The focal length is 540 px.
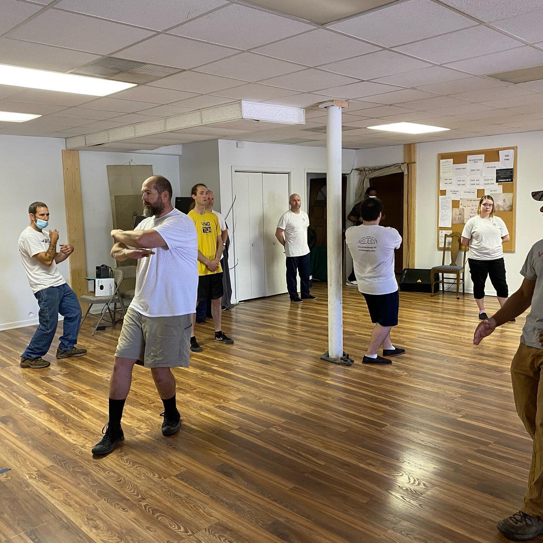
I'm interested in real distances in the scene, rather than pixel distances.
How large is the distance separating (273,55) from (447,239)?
6289 millimetres

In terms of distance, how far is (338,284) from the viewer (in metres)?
5.25

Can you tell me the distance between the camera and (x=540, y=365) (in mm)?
2396

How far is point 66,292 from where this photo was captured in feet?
18.2

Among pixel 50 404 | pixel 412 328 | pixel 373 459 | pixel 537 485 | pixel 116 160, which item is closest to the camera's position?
pixel 537 485

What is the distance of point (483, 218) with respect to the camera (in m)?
6.84

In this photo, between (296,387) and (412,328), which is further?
(412,328)

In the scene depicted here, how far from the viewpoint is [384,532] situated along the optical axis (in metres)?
2.50

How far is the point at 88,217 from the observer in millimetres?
8078

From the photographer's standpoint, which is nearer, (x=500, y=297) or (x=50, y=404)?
(x=50, y=404)

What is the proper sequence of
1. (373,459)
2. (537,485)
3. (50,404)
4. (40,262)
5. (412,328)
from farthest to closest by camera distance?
(412,328)
(40,262)
(50,404)
(373,459)
(537,485)

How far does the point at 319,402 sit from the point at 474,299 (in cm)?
520

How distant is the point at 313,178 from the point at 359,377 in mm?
6662

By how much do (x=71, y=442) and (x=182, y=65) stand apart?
2.71 metres

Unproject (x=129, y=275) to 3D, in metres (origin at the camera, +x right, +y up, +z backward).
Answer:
(-1.96, -0.05, -7.49)

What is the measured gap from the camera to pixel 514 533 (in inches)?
95.3

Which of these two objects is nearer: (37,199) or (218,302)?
(218,302)

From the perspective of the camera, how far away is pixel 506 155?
8.38 metres

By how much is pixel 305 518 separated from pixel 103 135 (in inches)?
228

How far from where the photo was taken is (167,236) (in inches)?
129

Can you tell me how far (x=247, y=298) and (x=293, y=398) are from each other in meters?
4.55

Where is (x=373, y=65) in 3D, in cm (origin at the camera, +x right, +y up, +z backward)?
(75, 153, -402)

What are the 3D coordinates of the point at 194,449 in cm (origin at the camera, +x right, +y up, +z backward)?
(-48, -112, -341)
